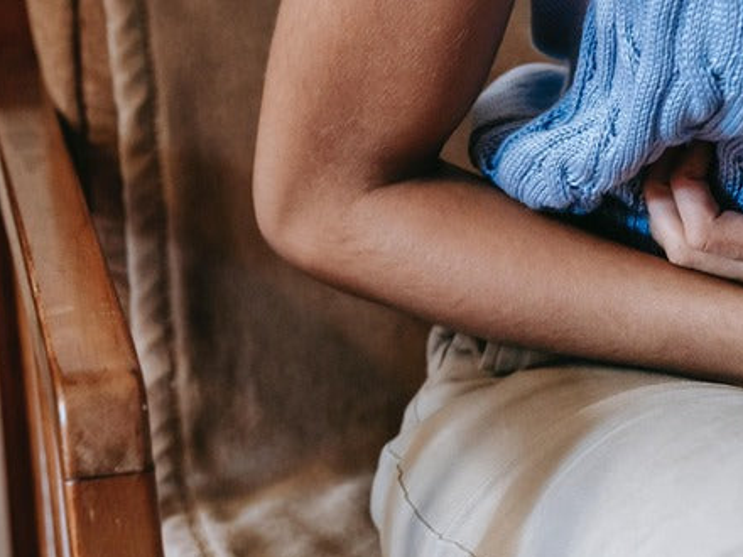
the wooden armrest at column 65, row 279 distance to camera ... 39.7 inches.
